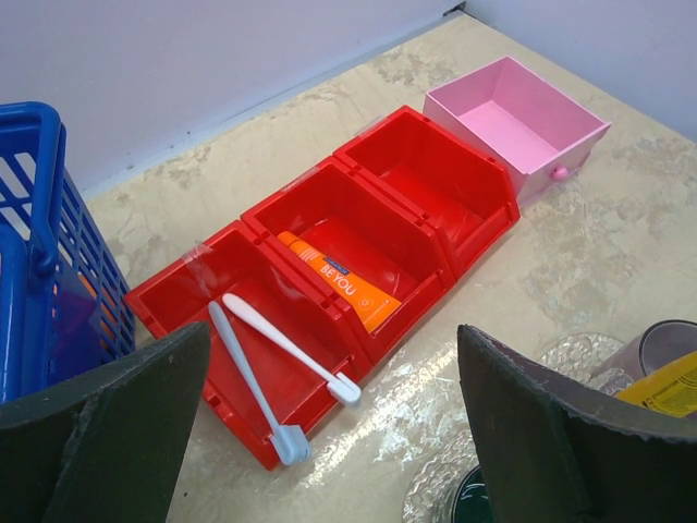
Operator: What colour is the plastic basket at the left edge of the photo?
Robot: The basket is blue.
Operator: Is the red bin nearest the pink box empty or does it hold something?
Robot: Empty
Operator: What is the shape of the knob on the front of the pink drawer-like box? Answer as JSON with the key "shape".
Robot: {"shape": "round"}
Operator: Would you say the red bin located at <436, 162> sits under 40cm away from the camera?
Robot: no
